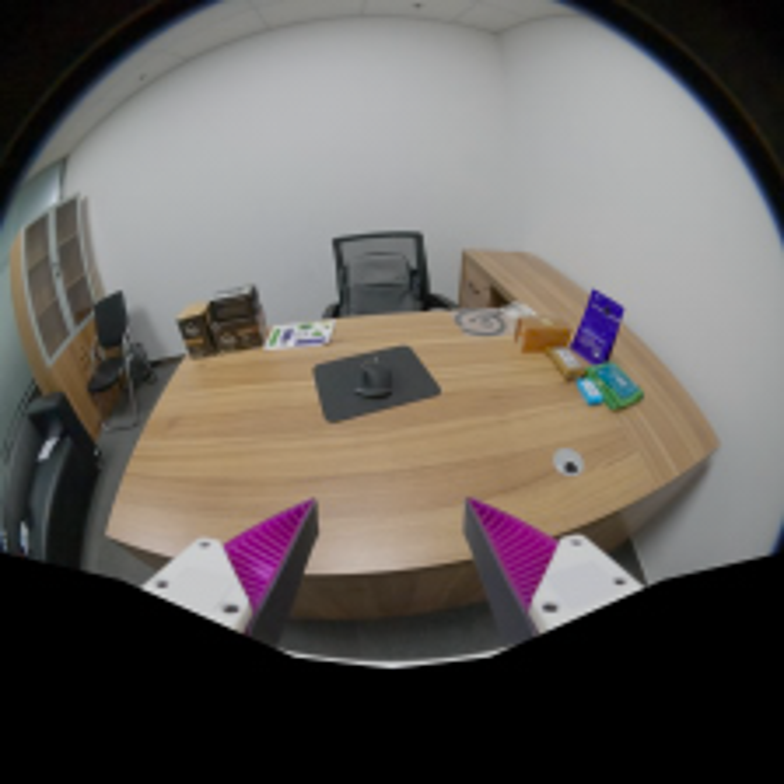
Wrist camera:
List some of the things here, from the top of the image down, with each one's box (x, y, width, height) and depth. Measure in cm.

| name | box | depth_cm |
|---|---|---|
| black chair | [322, 231, 136, 87] | 124.6 |
| brown cardboard box | [210, 284, 49, 38] | 73.4 |
| blue packet | [570, 290, 53, 74] | 71.4 |
| brown cardboard box | [178, 301, 39, 56] | 72.3 |
| white printed paper | [500, 301, 36, 17] | 97.4 |
| brown cardboard box | [210, 312, 56, 42] | 78.6 |
| orange box | [514, 315, 56, 39] | 74.7 |
| white printed paper | [262, 318, 74, 32] | 86.7 |
| black mouse pad | [312, 346, 129, 78] | 69.3 |
| brown cardboard box | [546, 346, 42, 36] | 69.6 |
| black computer mouse | [354, 357, 38, 42] | 65.8 |
| green packet | [584, 364, 60, 46] | 61.6 |
| blue packet | [578, 378, 24, 28] | 64.2 |

